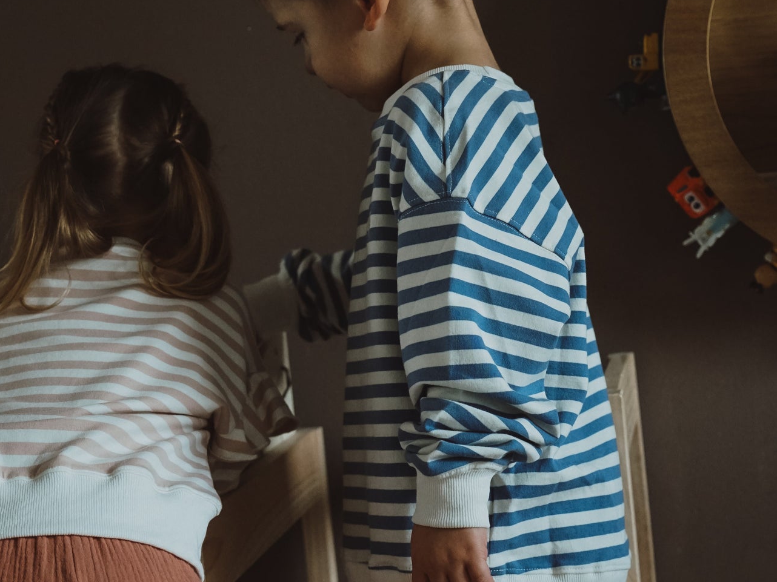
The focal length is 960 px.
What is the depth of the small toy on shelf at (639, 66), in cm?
120.8
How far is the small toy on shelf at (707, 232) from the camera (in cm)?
118.9
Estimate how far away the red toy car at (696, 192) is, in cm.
118.4
